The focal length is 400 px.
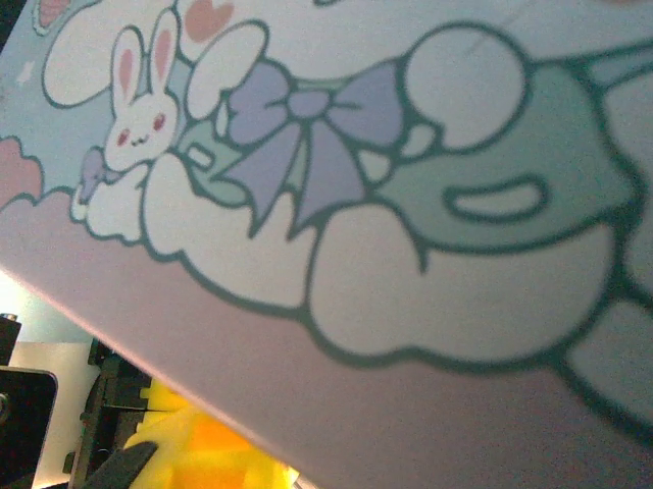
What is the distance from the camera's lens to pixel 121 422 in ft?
0.47

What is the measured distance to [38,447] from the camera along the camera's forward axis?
133 millimetres

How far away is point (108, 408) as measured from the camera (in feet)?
0.48

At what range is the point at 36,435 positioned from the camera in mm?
131

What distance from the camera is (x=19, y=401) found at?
0.13 meters

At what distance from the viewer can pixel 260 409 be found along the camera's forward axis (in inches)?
2.04

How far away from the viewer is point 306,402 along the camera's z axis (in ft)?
0.17
